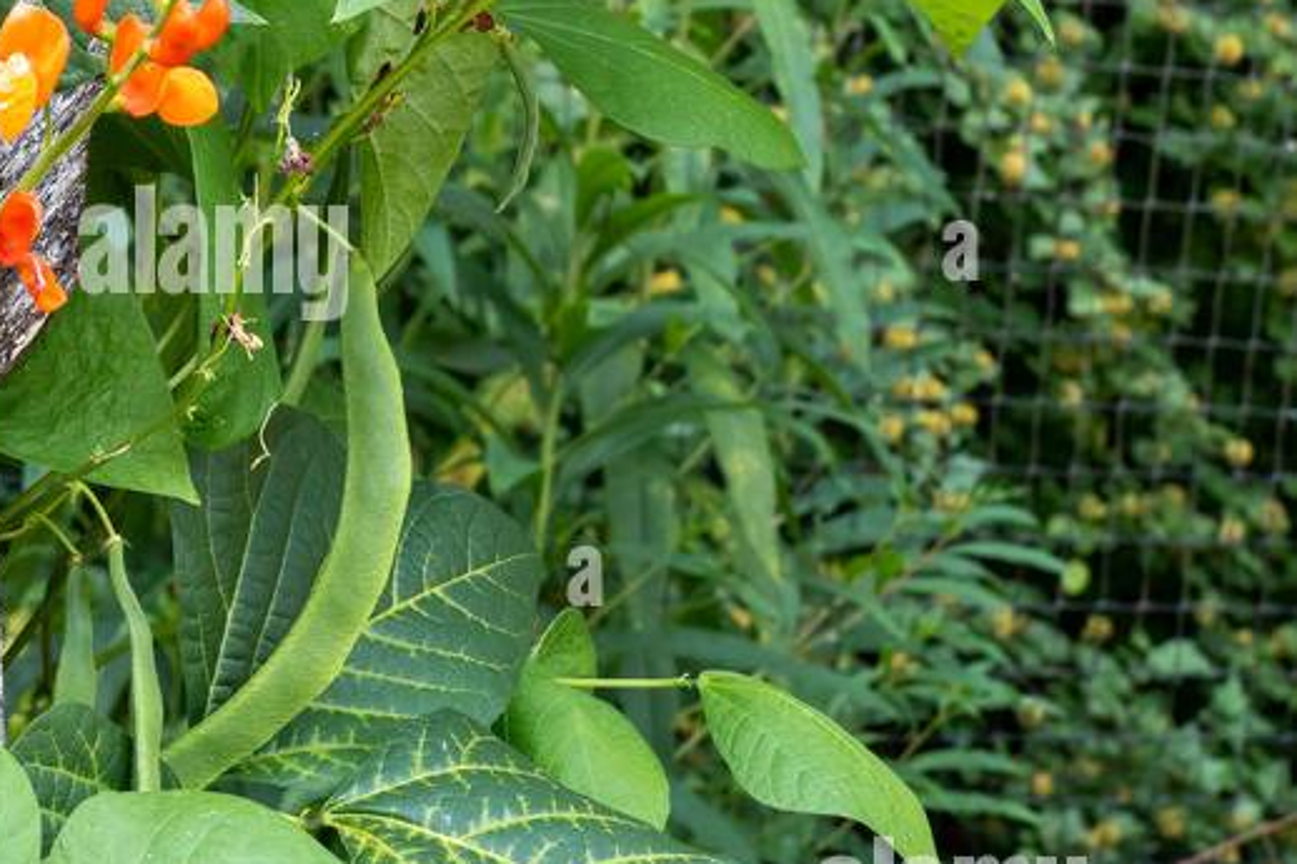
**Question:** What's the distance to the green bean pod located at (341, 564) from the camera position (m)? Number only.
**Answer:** 1.626

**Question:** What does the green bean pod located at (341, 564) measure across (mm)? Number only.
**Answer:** 21

